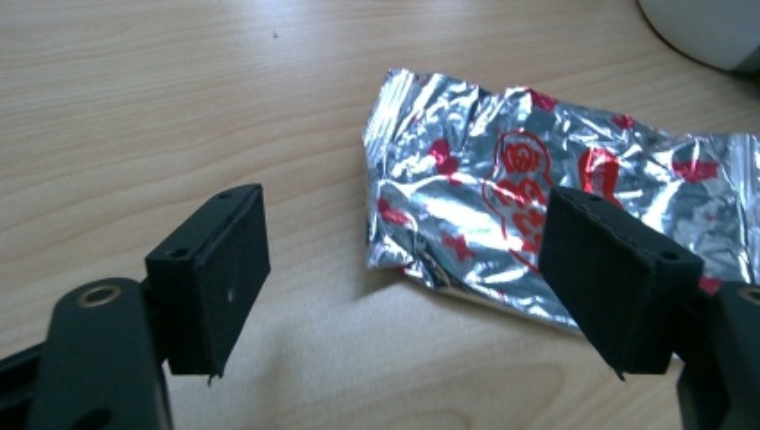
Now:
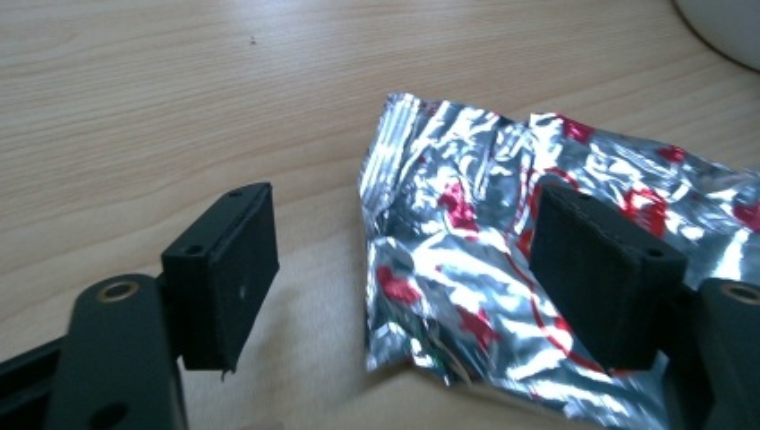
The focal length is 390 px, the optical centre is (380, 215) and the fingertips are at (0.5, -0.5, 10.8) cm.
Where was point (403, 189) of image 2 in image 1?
[399, 142]
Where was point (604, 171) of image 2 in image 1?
[566, 134]
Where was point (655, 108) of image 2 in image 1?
[618, 94]
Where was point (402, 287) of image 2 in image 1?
[397, 214]
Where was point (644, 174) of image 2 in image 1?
[599, 137]
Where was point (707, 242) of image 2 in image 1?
[650, 191]
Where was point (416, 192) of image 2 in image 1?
[409, 145]
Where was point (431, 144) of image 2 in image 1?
[422, 108]
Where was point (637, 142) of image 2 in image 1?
[594, 112]
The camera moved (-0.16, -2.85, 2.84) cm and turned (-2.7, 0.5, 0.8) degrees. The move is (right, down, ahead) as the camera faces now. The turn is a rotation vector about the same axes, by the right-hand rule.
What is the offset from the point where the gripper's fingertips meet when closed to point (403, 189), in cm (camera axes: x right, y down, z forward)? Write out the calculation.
Same point in image 1: (399, 142)
Lens distortion: small
With the camera's turn undone = (399, 142) rotated by (2.7, -0.5, -0.8) degrees = (395, 123)
Disparity in y = 123 - 189 = -66 px
Pixels from centre = 123 - 215 = -92 px
Depth = (focal length * move down - pixels from centre * move ahead) / disparity = (390 * (-2.85) - (-92) * 2.84) / (-66) = (-1111.5 - (-261.28)) / (-66) = -850.22 / (-66) = 12.9 cm
Right of the camera = (x - centre x) * depth / focal length = (403 - 380) * 12.9 / 390 = 0.8 cm
Down from the camera = (y - centre y) * depth / focal length = (189 - 215) * 12.9 / 390 = -0.9 cm
Offset = (right, down, depth) - fingertips = (0.8, -0.9, 12.9) - (0.5, -0.5, 10.8) = (0.3, -0.4, 2.1) cm
Is that point where the fingertips would close? no
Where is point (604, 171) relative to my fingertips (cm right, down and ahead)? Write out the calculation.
Same point in image 1: (566, 134)
Lens distortion: small
With the camera's turn undone = (566, 134) rotated by (2.7, -0.5, -0.8) degrees = (563, 112)
Disparity in y = 112 - 171 = -59 px
Pixels from centre = 112 - 215 = -103 px
Depth = (focal length * move down - pixels from centre * move ahead) / disparity = (390 * (-2.85) - (-103) * 2.84) / (-59) = (-1111.5 - (-292.52)) / (-59) = -818.98 / (-59) = 13.9 cm
Right of the camera = (x - centre x) * depth / focal length = (604 - 380) * 13.9 / 390 = 8.0 cm
Down from the camera = (y - centre y) * depth / focal length = (171 - 215) * 13.9 / 390 = -1.6 cm
Offset = (right, down, depth) - fingertips = (8.0, -1.6, 13.9) - (0.5, -0.5, 10.8) = (7.5, -1.1, 3.1) cm
Is that point where the fingertips would close? no
